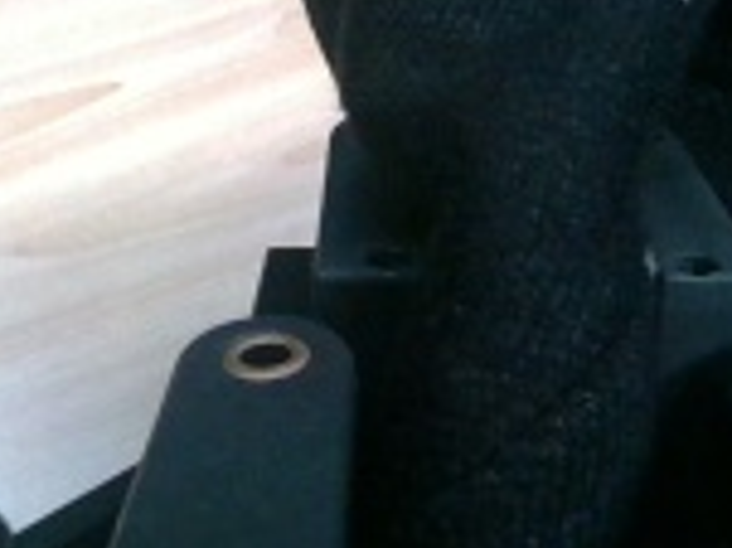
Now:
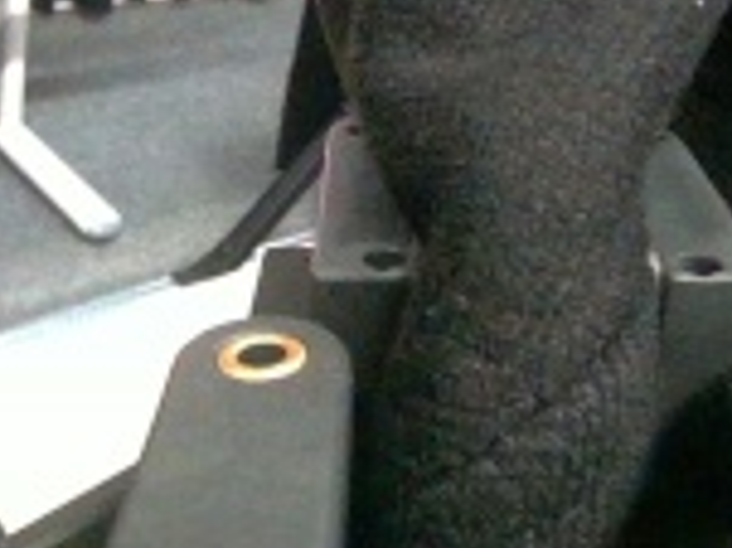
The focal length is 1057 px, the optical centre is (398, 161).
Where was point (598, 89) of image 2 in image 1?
moved
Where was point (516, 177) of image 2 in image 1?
moved
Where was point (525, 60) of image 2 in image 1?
moved
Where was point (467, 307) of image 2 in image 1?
moved
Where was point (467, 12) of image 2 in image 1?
moved
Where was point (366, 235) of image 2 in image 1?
on the gripper
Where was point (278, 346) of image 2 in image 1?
on the gripper
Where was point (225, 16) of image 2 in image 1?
out of view
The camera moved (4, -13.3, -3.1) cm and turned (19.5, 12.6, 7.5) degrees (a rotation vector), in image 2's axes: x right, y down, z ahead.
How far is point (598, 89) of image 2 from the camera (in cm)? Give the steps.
In image 1: it moved, so can't triangulate
Depth ≈ 8.1 cm
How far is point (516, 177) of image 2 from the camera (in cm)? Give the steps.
In image 1: it moved, so can't triangulate
Depth ≈ 7.7 cm
